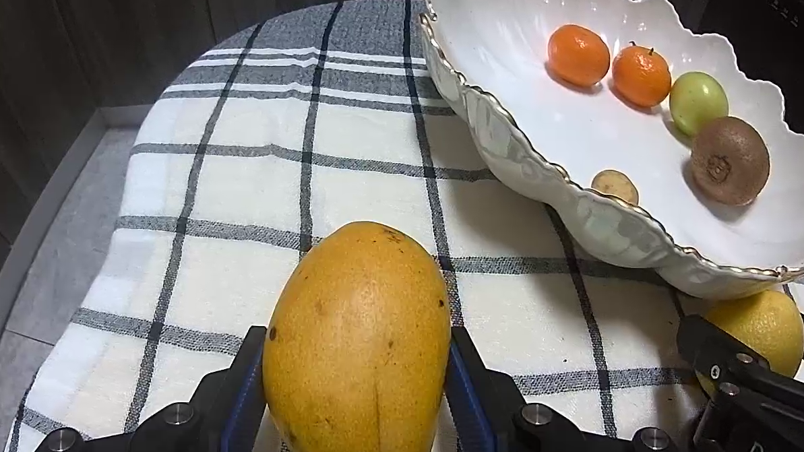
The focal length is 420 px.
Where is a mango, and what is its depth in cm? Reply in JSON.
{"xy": [359, 330], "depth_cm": 9.1}
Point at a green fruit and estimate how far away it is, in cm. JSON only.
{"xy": [696, 102], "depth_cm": 19.3}
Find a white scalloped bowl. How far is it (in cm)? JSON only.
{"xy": [542, 135], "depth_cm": 21.5}
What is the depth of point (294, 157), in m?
0.210
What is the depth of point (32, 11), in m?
0.573
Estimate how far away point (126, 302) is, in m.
0.158
